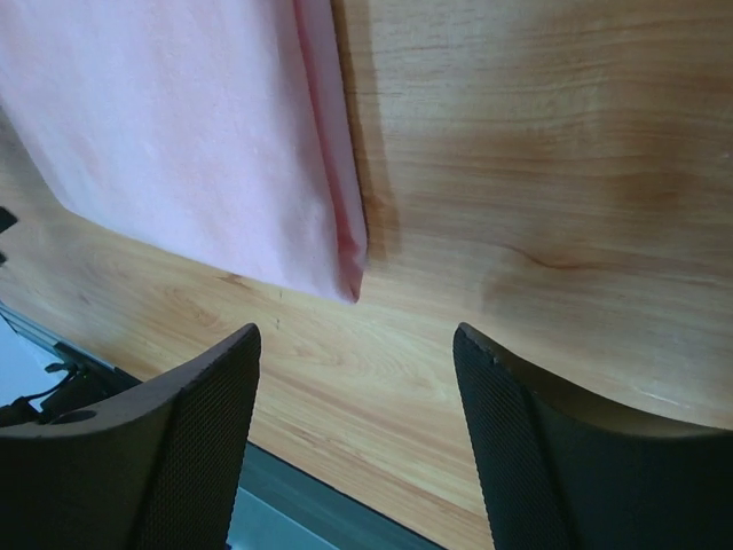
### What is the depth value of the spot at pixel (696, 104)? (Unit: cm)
9.0 cm.

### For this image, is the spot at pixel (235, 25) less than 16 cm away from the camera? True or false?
True.

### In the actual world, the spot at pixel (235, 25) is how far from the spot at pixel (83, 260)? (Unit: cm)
30.2 cm.

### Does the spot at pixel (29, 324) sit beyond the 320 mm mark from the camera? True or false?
True.

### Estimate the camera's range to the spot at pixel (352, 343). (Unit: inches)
8.2 in.

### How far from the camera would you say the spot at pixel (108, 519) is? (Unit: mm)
62 mm.

